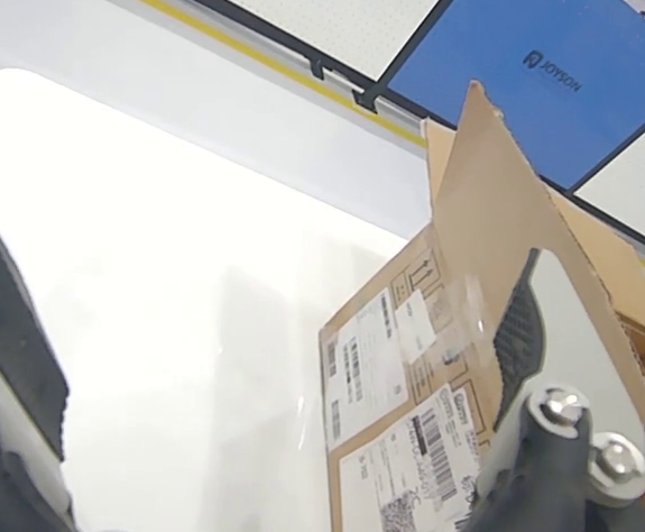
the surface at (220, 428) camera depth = 1.3 ft
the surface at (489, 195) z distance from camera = 1.0 ft
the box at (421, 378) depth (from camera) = 1.2 ft
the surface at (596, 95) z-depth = 9.5 ft
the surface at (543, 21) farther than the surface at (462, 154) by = 7.2 ft
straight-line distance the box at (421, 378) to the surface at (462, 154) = 0.5 ft
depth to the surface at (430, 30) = 8.3 ft
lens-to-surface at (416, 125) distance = 9.5 ft
